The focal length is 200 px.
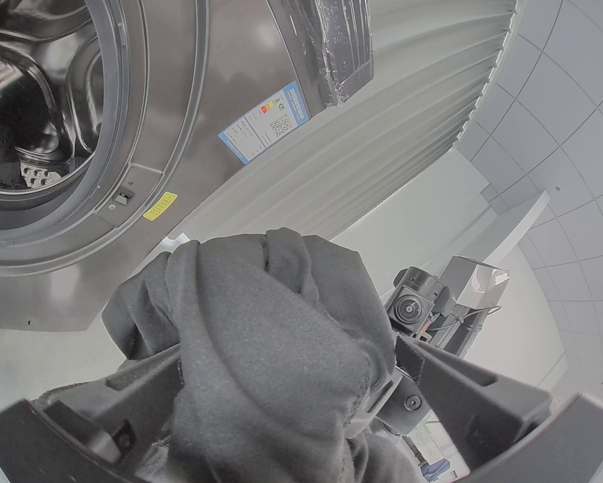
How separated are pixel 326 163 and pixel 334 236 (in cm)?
136.2

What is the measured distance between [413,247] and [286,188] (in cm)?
178.7

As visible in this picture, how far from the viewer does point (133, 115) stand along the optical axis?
13.7cm

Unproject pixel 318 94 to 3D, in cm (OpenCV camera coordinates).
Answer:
(2.3, -18.9, 22.4)

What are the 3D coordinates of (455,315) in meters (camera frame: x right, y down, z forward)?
(0.204, 0.098, 0.218)

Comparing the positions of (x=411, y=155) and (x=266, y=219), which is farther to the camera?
(x=411, y=155)

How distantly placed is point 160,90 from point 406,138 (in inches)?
65.92

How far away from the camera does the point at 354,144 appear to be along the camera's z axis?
1.106 m

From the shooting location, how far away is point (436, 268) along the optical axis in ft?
6.957

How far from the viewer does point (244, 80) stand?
167 mm

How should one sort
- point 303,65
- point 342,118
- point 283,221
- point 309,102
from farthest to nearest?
point 283,221 → point 342,118 → point 309,102 → point 303,65

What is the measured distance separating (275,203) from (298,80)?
1.021 metres

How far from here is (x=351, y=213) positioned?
2092 millimetres

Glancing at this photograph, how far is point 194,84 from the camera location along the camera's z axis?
14.5cm

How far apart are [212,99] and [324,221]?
5.607 ft

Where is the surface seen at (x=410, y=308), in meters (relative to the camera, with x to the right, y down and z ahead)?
(0.084, 0.052, 0.141)

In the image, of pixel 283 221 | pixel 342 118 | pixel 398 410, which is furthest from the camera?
pixel 283 221

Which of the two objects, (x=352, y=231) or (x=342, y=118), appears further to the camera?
(x=352, y=231)

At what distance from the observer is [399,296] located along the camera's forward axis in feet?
0.489

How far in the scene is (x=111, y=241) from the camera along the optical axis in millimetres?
219

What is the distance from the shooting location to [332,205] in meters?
1.666

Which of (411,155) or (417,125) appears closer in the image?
(417,125)
